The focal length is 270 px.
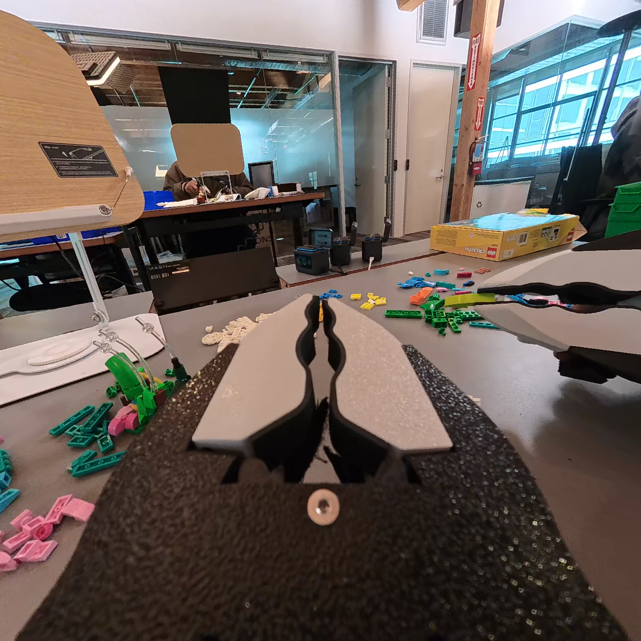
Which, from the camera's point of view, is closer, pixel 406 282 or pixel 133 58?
pixel 406 282

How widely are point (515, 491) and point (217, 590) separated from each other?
0.190 ft

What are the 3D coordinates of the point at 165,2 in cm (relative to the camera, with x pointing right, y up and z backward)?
(-151.0, 309.6, -261.8)

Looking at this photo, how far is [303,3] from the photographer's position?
9.980ft

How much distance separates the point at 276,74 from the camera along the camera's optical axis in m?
3.433

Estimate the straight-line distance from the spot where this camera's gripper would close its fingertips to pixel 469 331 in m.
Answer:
0.252

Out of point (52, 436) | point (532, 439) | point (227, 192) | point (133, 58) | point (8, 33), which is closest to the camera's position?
point (532, 439)

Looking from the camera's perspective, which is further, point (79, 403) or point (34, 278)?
point (34, 278)

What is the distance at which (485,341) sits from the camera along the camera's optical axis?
298 mm

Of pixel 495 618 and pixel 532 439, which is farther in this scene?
pixel 532 439

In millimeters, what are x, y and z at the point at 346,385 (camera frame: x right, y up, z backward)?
(8, -19, -79)

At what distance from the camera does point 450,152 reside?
4600 millimetres

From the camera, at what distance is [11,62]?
296mm

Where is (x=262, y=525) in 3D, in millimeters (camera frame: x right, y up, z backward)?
(-10, -36, -47)

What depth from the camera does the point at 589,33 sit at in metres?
3.460

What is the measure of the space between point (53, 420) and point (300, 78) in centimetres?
465.0

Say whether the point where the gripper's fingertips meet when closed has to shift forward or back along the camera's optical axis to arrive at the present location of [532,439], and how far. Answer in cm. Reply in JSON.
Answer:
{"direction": "forward", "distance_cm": 4.0}

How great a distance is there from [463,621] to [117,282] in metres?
2.037

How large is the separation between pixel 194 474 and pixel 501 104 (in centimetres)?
658.7

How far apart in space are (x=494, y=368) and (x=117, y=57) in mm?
1931

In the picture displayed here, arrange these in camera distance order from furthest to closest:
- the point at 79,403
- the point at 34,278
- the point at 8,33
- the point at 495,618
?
the point at 34,278 → the point at 8,33 → the point at 79,403 → the point at 495,618

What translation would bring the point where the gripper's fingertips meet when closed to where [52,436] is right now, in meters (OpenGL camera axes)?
(-0.224, -0.107, -0.081)

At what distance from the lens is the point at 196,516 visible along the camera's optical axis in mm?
48

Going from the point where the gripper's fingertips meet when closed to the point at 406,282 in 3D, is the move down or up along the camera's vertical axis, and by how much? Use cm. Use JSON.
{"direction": "up", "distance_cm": 5.9}

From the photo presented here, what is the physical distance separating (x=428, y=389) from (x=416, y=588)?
0.153ft

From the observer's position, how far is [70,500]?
0.168 meters

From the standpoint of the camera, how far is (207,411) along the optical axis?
0.233 ft
